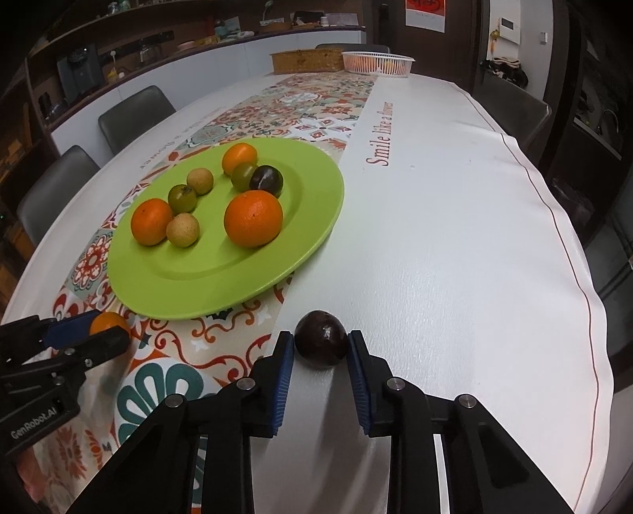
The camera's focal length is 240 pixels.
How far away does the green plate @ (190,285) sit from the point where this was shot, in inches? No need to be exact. Approximately 5 in.
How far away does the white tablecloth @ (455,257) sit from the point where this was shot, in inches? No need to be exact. Approximately 6 in.
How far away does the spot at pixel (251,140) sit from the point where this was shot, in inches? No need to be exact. Approximately 9 in.
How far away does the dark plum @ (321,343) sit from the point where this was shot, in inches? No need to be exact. Approximately 4 in.
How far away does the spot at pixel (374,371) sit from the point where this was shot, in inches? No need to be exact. Approximately 3 in.
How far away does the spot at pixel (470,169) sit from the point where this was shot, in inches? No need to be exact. Approximately 9 in.
